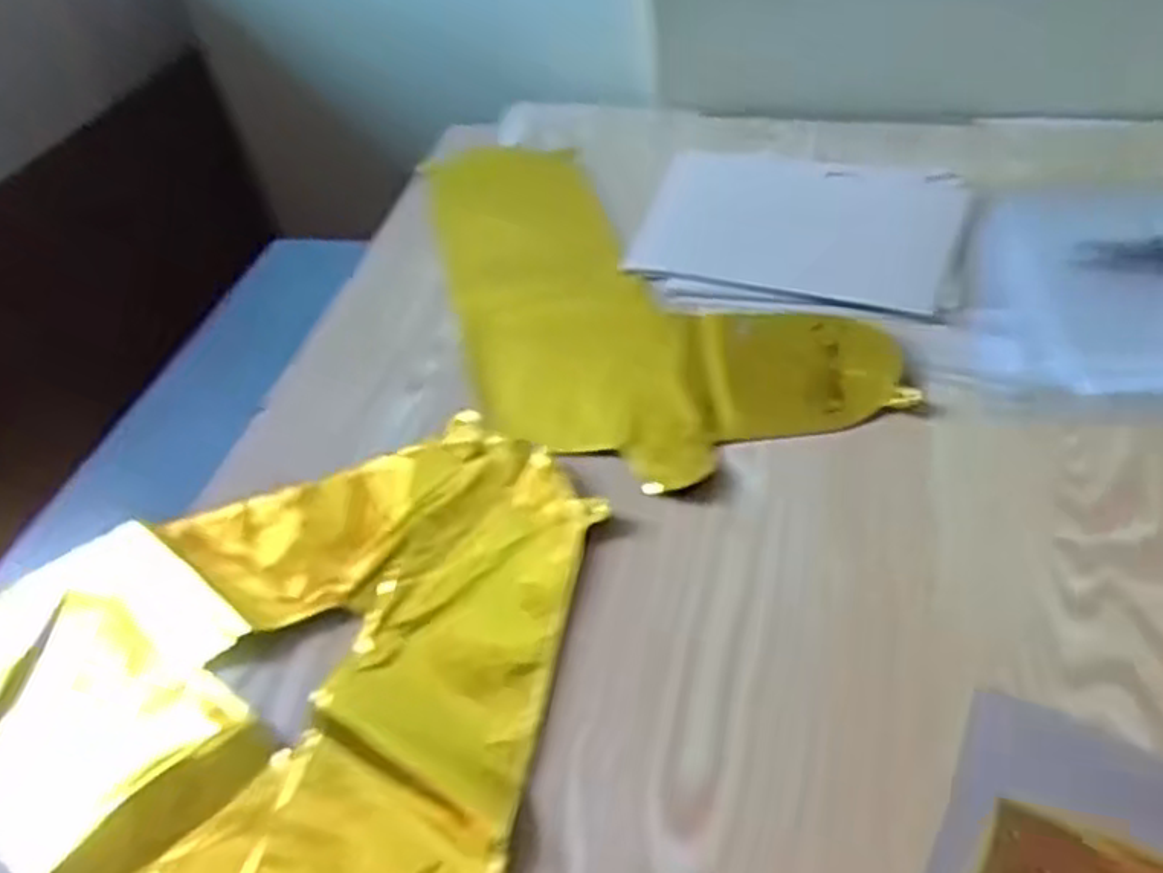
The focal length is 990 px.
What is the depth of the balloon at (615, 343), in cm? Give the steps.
Edge pixels: (423, 170), (867, 422)
Physical size: about 32.7 cm
Size in pixels = sqrt((867 - 423)^2 + (422 - 170)^2) = 511 px
Depth = focal length * physical size / size in pixels = 990 * 32.7 / 511 = 63.4 cm
